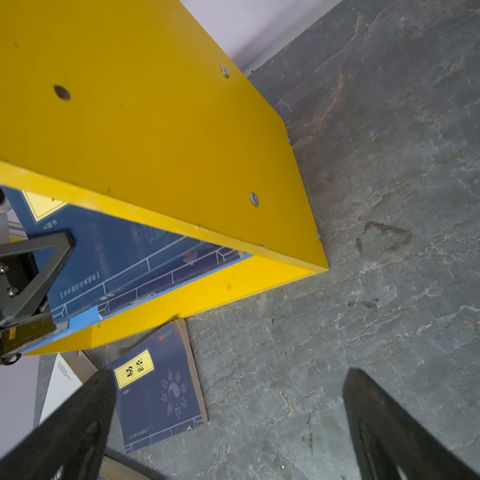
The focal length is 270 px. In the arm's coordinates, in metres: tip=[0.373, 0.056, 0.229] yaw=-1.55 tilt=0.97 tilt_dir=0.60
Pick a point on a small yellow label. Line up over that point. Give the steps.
Small yellow label: pixel (134, 369)
Where the gripper would land: (367, 343)
Error right in the picture ≈ -0.358 m
Error up in the picture ≈ -0.052 m
Picture right, in the arm's axes = (cos(yaw), sin(yaw)) = (cos(-1.55), sin(-1.55)) = (0.021, -1.000)
Picture up, in the arm's axes = (-sin(yaw), cos(yaw)) = (1.000, 0.021)
Move = error right × picture right + error up × picture up = -0.358 × (0.021, -1.000) + (-0.052) × (1.000, 0.021) = (-0.060, 0.357) m
Goal = tip + move = (0.373, 0.056) + (-0.060, 0.357) = (0.313, 0.413) m
Length of the move = √((-0.060)² + 0.357²) = 0.362 m
Already lined up (within 0.02 m)? 0.362 ≥ 0.02, so no
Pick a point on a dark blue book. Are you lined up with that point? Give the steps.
Dark blue book: pixel (161, 405)
Where the gripper would land: (367, 343)
Error right in the picture ≈ -0.292 m
Error up in the picture ≈ -0.092 m
Picture right, in the arm's axes = (cos(yaw), sin(yaw)) = (cos(-1.55), sin(-1.55)) = (0.021, -1.000)
Picture up, in the arm's axes = (-sin(yaw), cos(yaw)) = (1.000, 0.021)
Move = error right × picture right + error up × picture up = -0.292 × (0.021, -1.000) + (-0.092) × (1.000, 0.021) = (-0.098, 0.290) m
Goal = tip + move = (0.373, 0.056) + (-0.098, 0.290) = (0.275, 0.346) m
Length of the move = √((-0.098)² + 0.290²) = 0.306 m
Lined up (within 0.02 m)? 0.306 ≥ 0.02, so no
